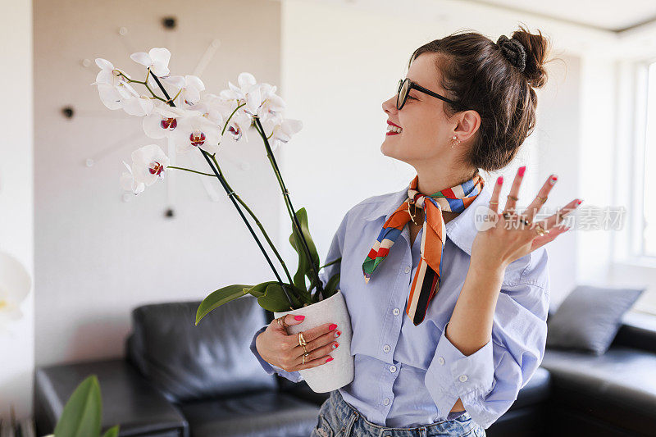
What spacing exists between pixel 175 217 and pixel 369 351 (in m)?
2.38

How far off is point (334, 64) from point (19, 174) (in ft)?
6.76

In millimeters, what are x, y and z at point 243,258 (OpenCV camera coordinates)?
(-543, 257, 3514)

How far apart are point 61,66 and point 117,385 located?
1.70 m

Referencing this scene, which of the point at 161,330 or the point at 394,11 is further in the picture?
the point at 394,11

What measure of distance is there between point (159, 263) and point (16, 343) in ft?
2.73

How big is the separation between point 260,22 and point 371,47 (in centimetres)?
86

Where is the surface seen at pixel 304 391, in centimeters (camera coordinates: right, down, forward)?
(-13, 97, 307)

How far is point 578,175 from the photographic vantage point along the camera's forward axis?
490 cm

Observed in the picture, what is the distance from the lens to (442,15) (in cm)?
385

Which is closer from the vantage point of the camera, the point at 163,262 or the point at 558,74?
the point at 163,262

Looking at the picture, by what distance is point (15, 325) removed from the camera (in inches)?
106

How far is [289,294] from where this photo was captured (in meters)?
1.20

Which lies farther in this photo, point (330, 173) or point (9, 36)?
point (330, 173)

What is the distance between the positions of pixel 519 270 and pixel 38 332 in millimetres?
2740

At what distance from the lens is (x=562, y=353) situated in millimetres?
3717

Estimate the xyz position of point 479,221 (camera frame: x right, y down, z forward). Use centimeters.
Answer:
(30, 1, 110)

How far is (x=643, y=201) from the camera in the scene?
16.9 ft

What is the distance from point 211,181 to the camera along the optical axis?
3.36 meters

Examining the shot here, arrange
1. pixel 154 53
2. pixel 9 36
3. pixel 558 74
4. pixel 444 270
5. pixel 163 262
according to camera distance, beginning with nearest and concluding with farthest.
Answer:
1. pixel 154 53
2. pixel 444 270
3. pixel 9 36
4. pixel 163 262
5. pixel 558 74

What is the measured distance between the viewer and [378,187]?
157 inches

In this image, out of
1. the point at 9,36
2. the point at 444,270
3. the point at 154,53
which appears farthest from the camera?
the point at 9,36

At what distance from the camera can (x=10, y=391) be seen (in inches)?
112
